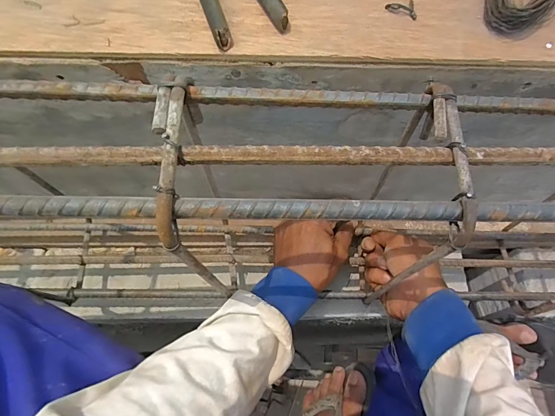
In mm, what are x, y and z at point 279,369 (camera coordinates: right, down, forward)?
(3, 172, 388)

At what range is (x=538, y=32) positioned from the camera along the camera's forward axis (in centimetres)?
27.2

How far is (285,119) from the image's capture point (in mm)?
339

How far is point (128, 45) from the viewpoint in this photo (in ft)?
0.899

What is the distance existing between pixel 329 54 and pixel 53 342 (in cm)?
32.4

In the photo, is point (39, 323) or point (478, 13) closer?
point (478, 13)

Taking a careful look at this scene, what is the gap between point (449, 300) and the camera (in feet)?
1.104

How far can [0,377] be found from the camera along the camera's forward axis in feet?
0.893

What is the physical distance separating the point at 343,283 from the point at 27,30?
1.431 feet

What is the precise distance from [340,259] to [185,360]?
0.641ft

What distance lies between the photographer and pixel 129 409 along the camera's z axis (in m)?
0.275

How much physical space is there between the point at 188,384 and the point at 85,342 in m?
0.107

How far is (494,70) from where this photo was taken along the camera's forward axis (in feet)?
0.891

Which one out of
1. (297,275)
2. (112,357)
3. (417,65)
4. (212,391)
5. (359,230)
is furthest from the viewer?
(359,230)

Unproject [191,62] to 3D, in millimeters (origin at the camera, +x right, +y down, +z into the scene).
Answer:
(-65, -112, 275)

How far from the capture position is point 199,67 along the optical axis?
0.279 meters

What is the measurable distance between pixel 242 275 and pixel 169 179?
1.097 ft

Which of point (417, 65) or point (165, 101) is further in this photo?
point (417, 65)

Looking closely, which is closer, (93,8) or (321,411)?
(93,8)

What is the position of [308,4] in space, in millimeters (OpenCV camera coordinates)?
(27, -170, 289)

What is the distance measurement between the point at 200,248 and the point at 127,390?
0.236m

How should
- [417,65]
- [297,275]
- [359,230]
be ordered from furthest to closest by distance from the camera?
[359,230], [297,275], [417,65]

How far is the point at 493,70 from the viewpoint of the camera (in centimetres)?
27.2
